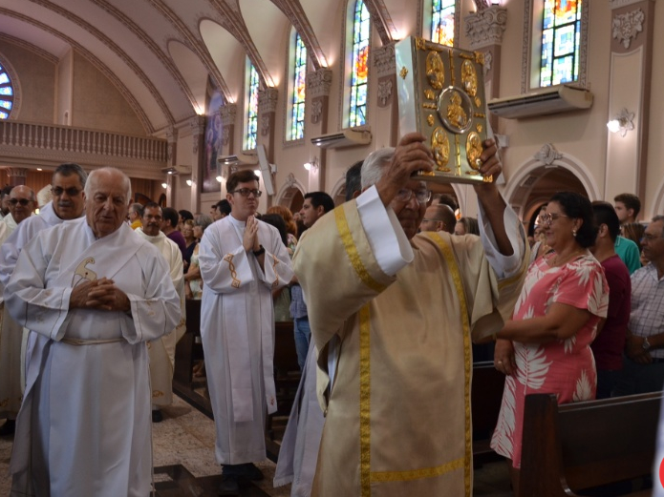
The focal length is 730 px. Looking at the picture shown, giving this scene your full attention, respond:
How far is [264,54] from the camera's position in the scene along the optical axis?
61.1 ft

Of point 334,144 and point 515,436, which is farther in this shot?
point 334,144

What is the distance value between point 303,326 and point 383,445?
332 cm

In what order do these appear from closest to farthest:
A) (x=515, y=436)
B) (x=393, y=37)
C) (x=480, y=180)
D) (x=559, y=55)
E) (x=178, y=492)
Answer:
(x=480, y=180) < (x=515, y=436) < (x=178, y=492) < (x=559, y=55) < (x=393, y=37)

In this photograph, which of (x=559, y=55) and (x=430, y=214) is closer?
(x=430, y=214)

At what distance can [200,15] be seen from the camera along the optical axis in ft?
63.4

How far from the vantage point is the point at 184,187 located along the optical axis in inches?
927

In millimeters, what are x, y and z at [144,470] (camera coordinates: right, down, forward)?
(-803, 956, 3107)

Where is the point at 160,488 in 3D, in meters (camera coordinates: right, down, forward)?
(-1.00, 1.40, 4.21)

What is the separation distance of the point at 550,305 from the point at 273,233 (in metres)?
2.12

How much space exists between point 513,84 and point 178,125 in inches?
560

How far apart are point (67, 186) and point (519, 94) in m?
9.13

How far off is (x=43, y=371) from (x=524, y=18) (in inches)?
411

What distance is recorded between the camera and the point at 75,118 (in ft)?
77.9

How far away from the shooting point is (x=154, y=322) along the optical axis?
121 inches

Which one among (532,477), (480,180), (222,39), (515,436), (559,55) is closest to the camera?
(480,180)

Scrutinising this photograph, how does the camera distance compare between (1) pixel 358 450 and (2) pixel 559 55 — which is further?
(2) pixel 559 55

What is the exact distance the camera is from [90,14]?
2218cm

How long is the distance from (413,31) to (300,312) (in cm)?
1006

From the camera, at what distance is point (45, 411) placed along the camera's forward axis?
3042mm

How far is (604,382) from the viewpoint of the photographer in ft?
13.5

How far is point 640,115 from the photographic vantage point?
9.79 metres

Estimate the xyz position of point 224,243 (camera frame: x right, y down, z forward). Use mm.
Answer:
(-667, -29, 4503)
